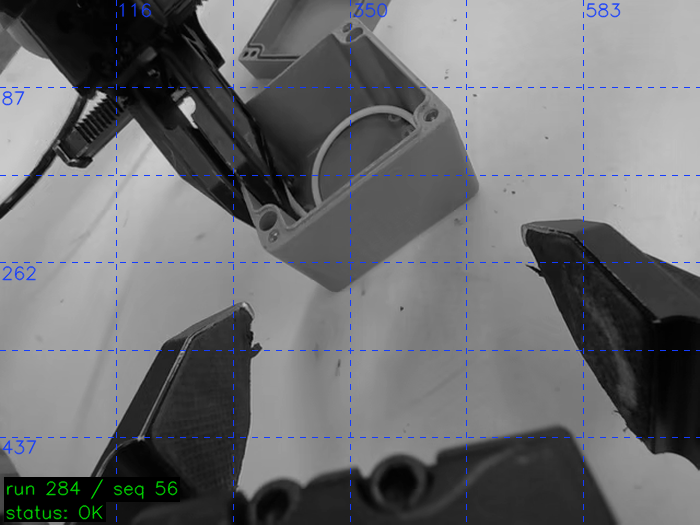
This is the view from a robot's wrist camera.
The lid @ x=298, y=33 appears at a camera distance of 250 millimeters.
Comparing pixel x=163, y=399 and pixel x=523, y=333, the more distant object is pixel x=523, y=333.
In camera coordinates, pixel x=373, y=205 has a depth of 142 millimeters.
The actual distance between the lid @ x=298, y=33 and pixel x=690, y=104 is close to 198 millimeters.
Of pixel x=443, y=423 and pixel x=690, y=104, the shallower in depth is pixel x=443, y=423.
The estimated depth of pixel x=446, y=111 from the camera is 126 millimeters.
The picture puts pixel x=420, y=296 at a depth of 146 millimeters.
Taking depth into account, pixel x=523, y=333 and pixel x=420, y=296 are 34 millimeters apart.
